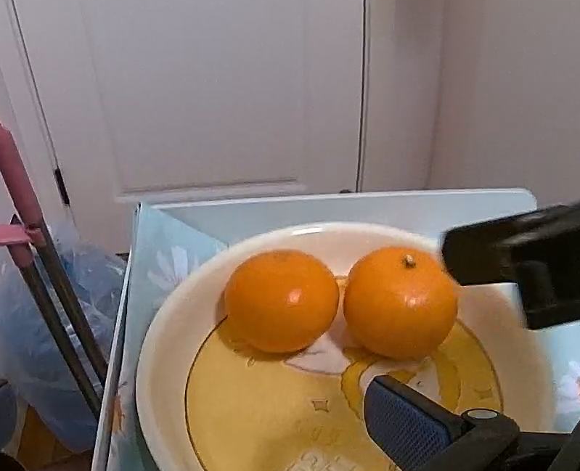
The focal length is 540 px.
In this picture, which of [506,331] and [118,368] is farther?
[506,331]

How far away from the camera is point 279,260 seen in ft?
0.901

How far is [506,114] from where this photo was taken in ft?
3.062

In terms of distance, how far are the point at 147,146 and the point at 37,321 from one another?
575 millimetres

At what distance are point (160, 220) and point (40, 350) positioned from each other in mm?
638

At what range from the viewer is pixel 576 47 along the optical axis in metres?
0.674

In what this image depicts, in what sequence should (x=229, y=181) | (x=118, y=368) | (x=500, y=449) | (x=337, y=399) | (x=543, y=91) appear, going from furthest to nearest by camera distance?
(x=229, y=181) → (x=543, y=91) → (x=337, y=399) → (x=118, y=368) → (x=500, y=449)

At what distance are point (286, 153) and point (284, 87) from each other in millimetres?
177

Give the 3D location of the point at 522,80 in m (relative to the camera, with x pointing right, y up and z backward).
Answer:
(0.411, 0.267, -0.856)

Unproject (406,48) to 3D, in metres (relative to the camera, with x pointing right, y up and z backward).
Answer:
(0.275, 0.421, -1.172)

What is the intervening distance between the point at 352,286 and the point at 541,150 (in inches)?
27.57

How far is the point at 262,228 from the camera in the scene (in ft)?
1.106

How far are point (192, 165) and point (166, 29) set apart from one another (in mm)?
352

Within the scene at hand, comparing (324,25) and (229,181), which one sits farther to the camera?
(229,181)

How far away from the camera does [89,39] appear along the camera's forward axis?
42.18 inches

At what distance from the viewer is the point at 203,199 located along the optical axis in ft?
4.524

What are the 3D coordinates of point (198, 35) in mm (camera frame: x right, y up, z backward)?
(-184, 431, -1103)

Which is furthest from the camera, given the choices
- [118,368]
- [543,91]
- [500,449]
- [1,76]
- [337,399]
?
[1,76]

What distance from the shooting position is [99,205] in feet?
4.420

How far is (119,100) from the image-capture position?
1174mm

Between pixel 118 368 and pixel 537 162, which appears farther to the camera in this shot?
pixel 537 162

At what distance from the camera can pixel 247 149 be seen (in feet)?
4.265

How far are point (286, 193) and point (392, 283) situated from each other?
1.143 metres
